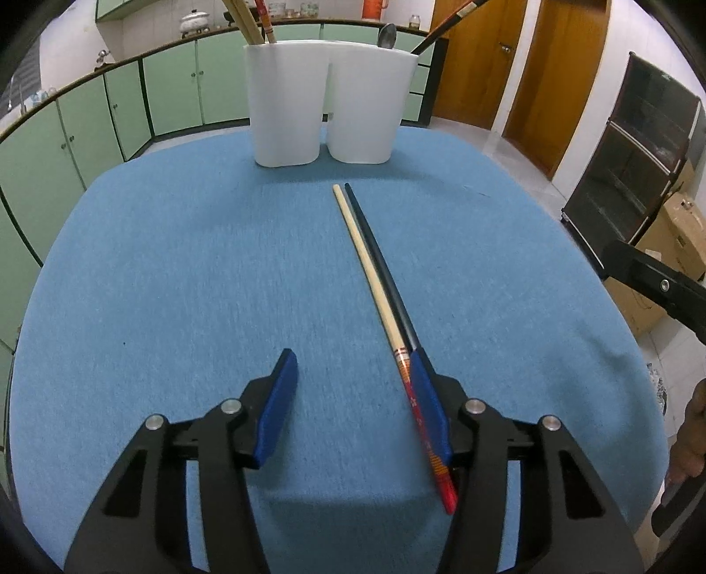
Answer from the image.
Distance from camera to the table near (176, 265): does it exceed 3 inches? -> yes
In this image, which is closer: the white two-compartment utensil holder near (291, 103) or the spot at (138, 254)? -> the spot at (138, 254)
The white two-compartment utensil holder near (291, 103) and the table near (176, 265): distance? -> 15.7 centimetres
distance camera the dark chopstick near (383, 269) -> 16.4 centimetres
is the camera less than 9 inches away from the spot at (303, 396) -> yes
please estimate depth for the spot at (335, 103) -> 20.1 centimetres
